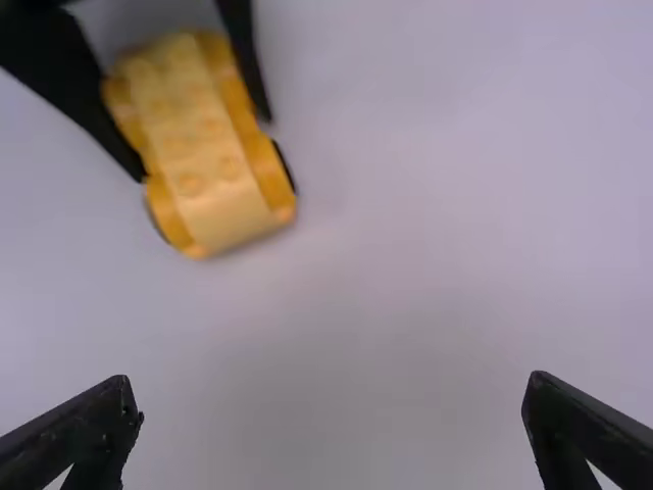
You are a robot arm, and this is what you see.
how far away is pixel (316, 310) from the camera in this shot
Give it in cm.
18.7 cm
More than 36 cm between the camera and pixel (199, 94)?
No
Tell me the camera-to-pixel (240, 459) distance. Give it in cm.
18.0 cm
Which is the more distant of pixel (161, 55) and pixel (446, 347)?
Pixel (446, 347)
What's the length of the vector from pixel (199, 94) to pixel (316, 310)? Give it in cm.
10.5 cm
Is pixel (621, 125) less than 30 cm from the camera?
Yes
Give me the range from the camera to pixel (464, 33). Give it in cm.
20.3 cm
